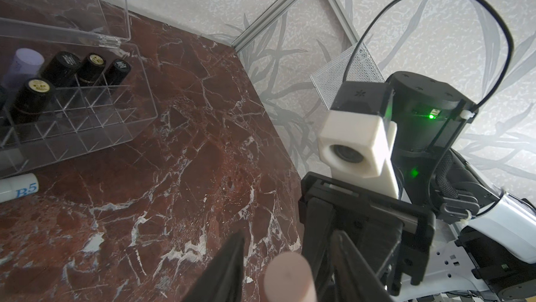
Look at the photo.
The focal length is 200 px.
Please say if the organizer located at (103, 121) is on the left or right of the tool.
Left.
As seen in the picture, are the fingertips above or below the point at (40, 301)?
Above.
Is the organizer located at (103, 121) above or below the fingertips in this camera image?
Above.
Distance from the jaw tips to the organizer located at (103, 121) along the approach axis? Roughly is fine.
Roughly 0.20 metres.
